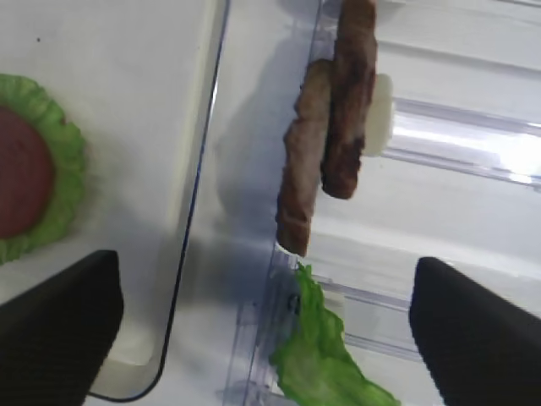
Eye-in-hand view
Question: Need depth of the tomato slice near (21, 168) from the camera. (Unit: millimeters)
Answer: About 241 millimeters

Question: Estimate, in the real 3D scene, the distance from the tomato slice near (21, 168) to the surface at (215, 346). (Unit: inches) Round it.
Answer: About 6 inches

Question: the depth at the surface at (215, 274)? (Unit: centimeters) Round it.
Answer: About 26 centimeters

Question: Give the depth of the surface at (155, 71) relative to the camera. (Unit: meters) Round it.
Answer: About 0.26 meters

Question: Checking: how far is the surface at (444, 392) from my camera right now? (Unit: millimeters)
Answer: About 102 millimeters

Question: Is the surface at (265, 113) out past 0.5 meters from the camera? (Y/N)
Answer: N

